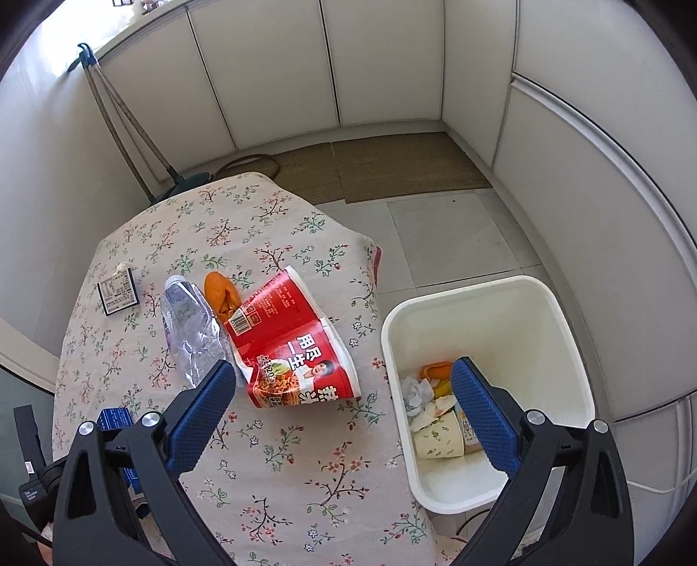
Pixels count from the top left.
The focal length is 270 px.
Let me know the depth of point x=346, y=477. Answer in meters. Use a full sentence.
The camera sees point x=346, y=477 at a depth of 0.195 m.
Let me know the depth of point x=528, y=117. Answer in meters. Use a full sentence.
The camera sees point x=528, y=117 at a depth of 0.407 m.
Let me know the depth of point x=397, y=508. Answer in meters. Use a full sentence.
The camera sees point x=397, y=508 at a depth of 0.173 m.
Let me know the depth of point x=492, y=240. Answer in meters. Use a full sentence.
The camera sees point x=492, y=240 at a depth of 0.628 m.
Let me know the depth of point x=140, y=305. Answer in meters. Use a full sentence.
The camera sees point x=140, y=305 at a depth of 0.325 m.
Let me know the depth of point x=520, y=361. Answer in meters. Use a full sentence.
The camera sees point x=520, y=361 at a depth of 0.321 m.
